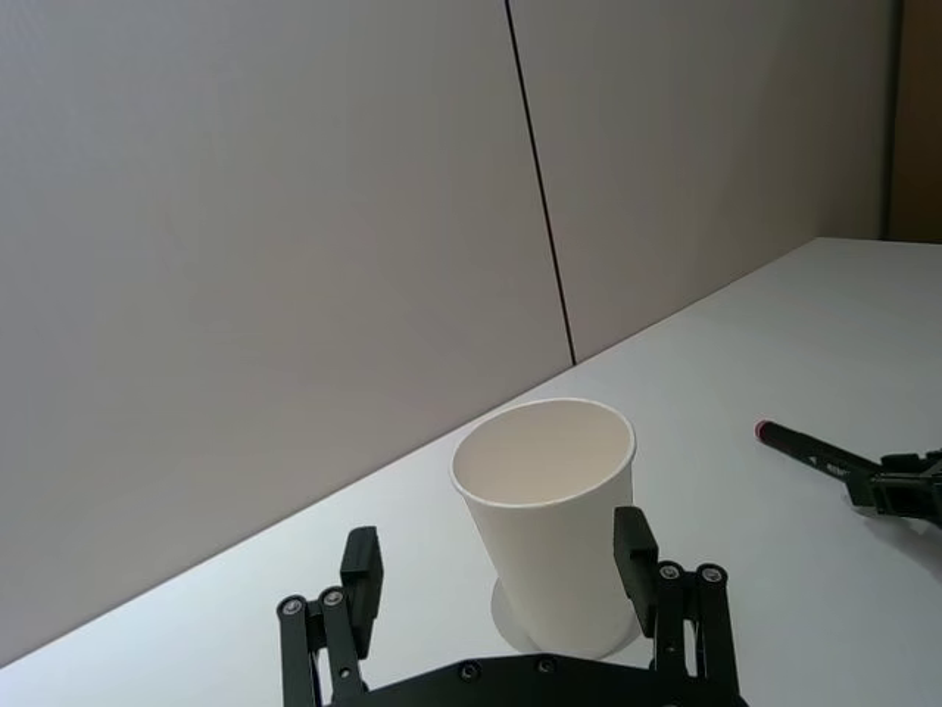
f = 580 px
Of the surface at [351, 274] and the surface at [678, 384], the surface at [678, 384] is lower.
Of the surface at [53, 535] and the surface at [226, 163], the surface at [53, 535] is lower.
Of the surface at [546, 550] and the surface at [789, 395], the surface at [546, 550] is higher.
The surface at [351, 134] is 10.3 in above the table.
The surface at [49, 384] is 6.4 in above the table.
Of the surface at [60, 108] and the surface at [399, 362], the surface at [399, 362] is lower.
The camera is 10.6 in above the table.
